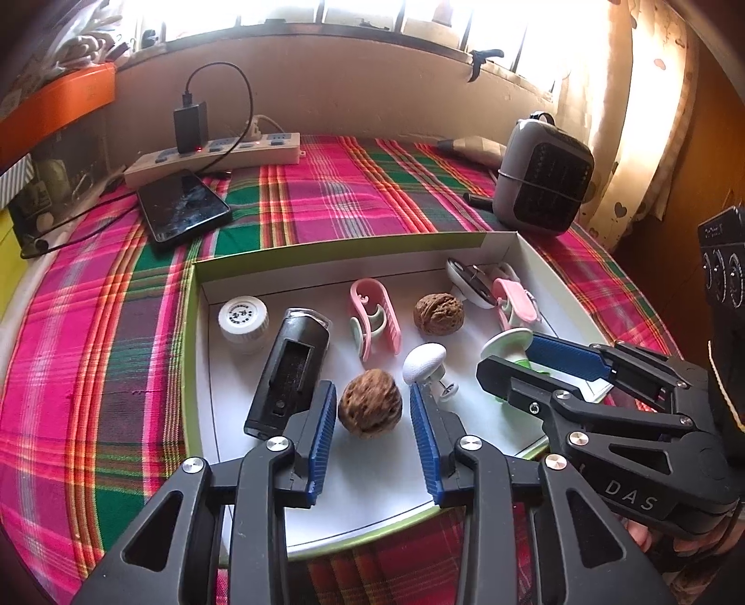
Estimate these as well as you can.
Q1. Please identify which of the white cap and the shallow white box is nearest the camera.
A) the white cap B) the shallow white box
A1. A

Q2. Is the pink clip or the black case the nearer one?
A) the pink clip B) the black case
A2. B

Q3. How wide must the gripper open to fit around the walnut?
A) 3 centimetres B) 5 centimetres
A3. A

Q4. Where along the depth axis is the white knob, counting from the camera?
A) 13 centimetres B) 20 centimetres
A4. A

